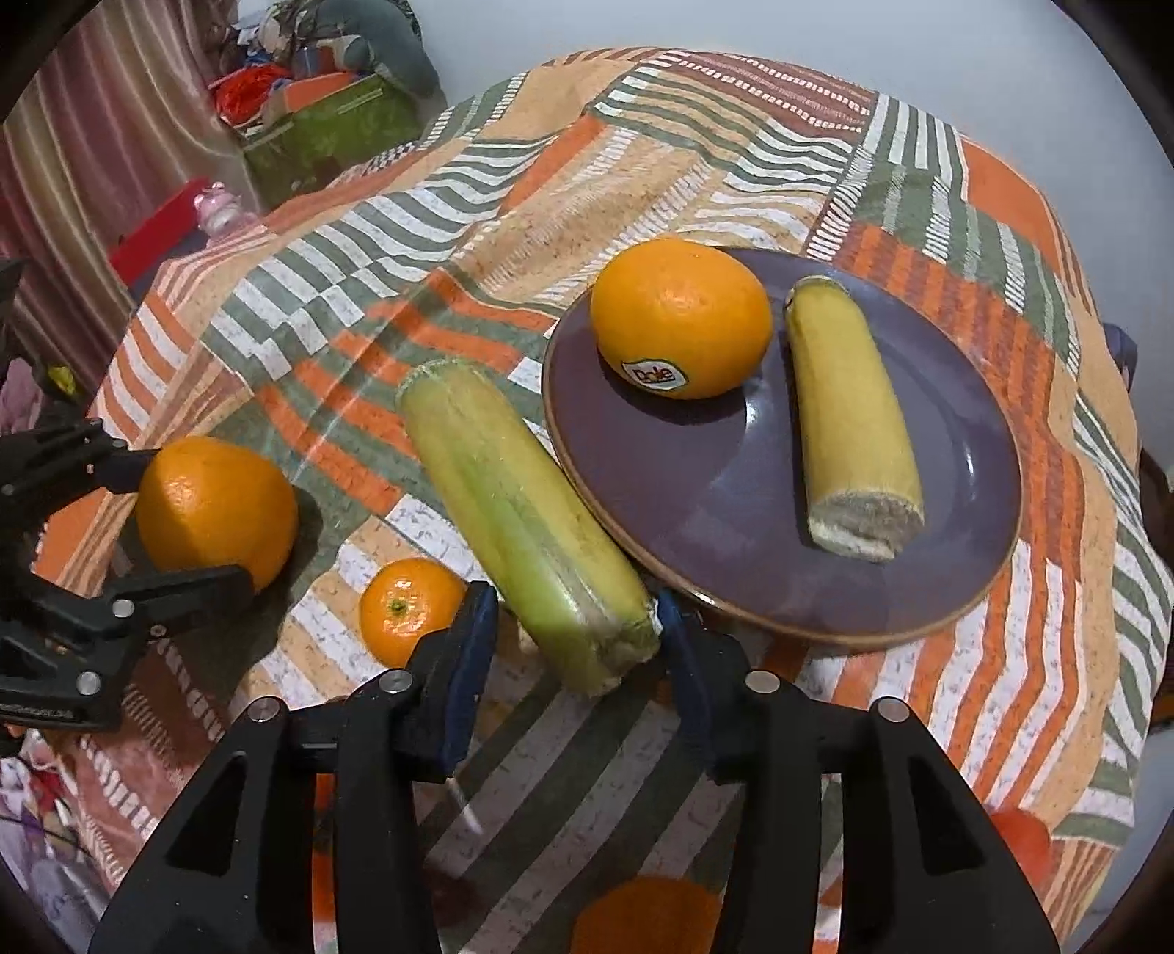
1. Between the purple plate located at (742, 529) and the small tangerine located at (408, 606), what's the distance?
Around 95 mm.
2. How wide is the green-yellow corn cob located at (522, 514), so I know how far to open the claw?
Around 32 mm.
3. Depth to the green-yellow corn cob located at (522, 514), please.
Around 113 mm.
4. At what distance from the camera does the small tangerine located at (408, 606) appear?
Around 110 mm.
